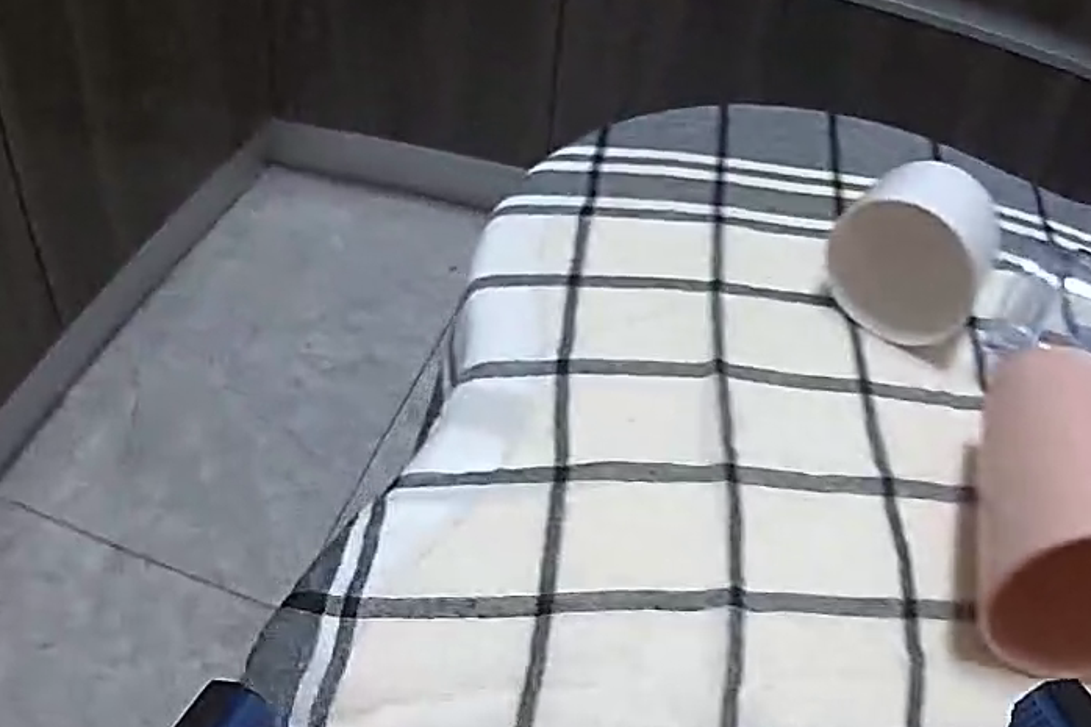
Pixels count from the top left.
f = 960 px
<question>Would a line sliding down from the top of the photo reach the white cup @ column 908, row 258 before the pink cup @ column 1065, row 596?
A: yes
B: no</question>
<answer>A</answer>
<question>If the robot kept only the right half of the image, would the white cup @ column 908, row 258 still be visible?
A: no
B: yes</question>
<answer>B</answer>
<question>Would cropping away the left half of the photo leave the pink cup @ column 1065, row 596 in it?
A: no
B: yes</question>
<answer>B</answer>
